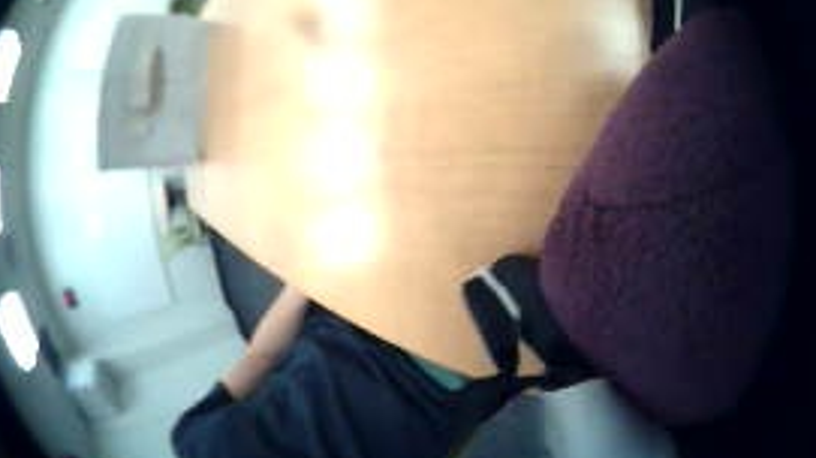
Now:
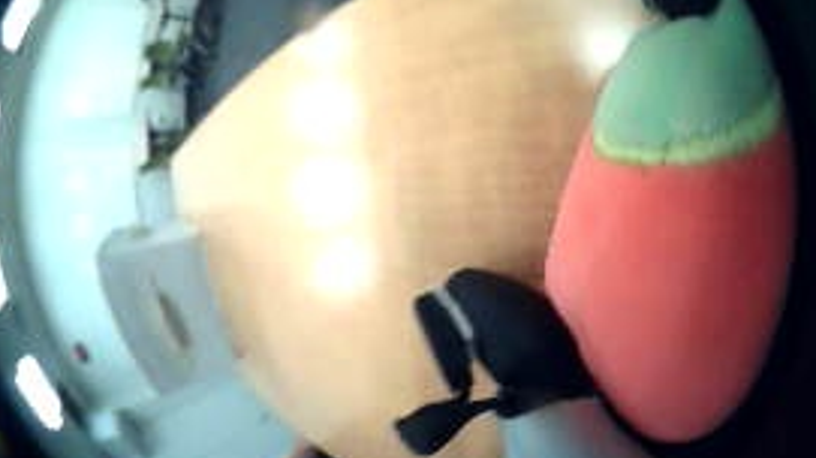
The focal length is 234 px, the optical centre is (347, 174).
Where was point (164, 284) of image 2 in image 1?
[158, 43]
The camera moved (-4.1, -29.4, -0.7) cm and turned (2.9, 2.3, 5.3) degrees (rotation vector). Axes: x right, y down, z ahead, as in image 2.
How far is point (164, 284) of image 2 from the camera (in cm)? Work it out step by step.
Match in image 1: (158, 43)
Lens distortion: too large to triangulate
Estimated depth ~ 24.2 cm
